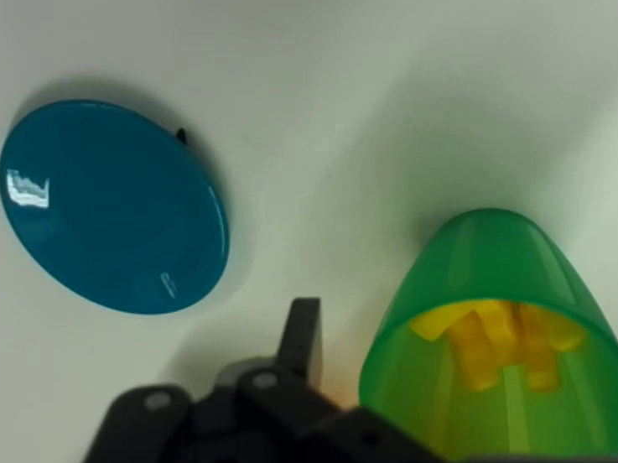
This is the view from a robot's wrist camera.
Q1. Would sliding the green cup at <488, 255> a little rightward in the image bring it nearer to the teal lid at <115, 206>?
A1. no

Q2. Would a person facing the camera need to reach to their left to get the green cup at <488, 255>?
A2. yes

